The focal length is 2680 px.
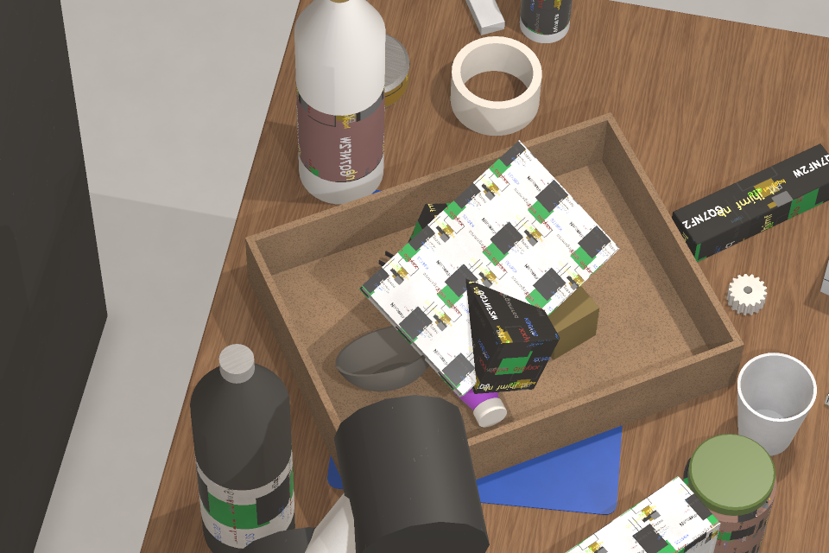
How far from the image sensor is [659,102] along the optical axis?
111.72 inches

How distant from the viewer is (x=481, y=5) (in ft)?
9.47

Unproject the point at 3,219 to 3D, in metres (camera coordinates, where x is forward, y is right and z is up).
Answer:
(3.055, -0.468, 0.064)

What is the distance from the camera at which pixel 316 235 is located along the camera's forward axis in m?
2.68

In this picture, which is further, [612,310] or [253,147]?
[253,147]

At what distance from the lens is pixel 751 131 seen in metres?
2.82

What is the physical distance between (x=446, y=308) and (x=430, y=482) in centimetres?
42.1

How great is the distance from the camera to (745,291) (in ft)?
8.87

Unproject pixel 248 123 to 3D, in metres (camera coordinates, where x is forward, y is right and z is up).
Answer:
(3.903, -0.242, 0.223)

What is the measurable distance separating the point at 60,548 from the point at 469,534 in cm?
145.9

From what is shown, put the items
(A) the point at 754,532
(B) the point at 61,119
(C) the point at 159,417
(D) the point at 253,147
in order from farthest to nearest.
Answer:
(D) the point at 253,147 → (C) the point at 159,417 → (B) the point at 61,119 → (A) the point at 754,532

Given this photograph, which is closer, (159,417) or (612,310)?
(612,310)

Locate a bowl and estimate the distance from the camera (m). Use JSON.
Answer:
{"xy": [381, 361], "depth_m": 2.654}

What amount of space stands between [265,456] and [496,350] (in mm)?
274

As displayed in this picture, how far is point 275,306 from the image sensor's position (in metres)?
2.62

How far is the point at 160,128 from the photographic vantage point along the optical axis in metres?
3.90

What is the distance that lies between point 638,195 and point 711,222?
79 millimetres

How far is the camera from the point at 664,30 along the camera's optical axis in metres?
2.89

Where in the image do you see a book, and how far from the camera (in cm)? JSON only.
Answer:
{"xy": [490, 249], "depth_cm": 256.7}
